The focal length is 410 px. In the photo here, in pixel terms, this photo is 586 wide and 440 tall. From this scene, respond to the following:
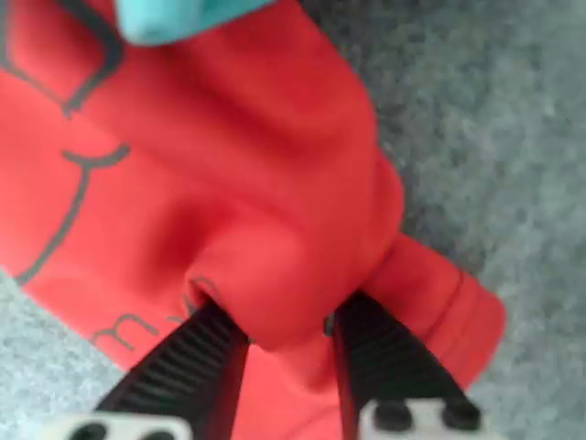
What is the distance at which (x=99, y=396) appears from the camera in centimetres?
14.6

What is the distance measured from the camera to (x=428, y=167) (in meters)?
0.114

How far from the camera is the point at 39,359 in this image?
13.6cm

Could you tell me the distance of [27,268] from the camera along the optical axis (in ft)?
0.362

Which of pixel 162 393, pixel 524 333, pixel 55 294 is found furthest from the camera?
pixel 524 333

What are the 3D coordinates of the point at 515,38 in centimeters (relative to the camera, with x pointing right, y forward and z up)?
(5.4, 10.0, 4.4)

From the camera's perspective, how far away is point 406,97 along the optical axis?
0.105 meters

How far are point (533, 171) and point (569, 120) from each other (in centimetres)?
1.6

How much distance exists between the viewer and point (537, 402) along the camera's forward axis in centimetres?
16.4

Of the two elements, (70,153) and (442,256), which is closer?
(70,153)

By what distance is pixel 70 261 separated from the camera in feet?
0.363

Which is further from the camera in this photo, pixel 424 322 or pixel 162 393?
pixel 424 322

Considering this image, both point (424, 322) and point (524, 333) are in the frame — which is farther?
point (524, 333)

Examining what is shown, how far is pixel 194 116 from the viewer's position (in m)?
0.090

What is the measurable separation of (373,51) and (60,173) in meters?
0.081

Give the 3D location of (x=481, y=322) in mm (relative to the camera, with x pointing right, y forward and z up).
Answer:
(56, 122, -30)

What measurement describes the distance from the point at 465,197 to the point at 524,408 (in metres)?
0.104

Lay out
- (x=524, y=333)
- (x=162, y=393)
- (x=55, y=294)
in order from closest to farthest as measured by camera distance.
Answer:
(x=162, y=393) → (x=55, y=294) → (x=524, y=333)

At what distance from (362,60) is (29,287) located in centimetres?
10.6

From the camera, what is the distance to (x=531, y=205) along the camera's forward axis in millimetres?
121

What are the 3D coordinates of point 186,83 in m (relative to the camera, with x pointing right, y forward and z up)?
(-0.023, 0.089, 0.030)

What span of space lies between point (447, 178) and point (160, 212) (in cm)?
7.8

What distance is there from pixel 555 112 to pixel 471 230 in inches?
1.50
